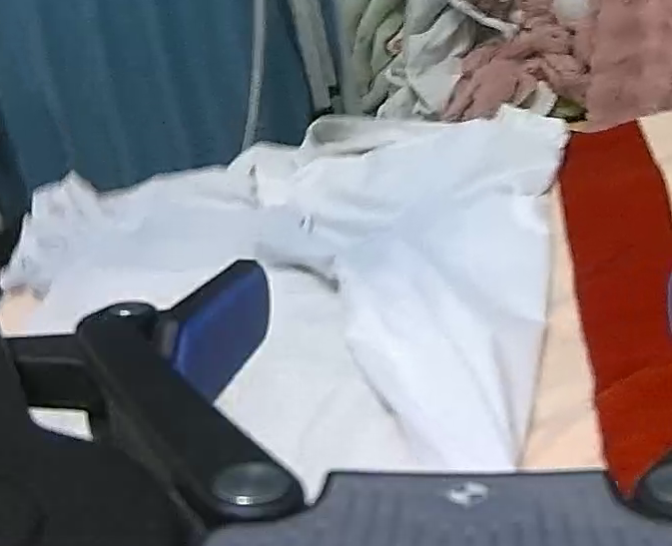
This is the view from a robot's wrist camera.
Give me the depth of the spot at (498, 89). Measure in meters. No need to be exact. 1.22
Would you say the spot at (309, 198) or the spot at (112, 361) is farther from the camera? spot at (309, 198)
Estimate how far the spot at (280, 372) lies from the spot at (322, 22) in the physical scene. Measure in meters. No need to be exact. 1.20
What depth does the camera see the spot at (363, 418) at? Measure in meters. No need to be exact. 0.40
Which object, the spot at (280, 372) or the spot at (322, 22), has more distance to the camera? spot at (322, 22)
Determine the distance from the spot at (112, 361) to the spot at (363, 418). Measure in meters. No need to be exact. 0.32
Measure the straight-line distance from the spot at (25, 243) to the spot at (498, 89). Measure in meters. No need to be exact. 0.83
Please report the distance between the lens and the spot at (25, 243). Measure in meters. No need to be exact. 0.73
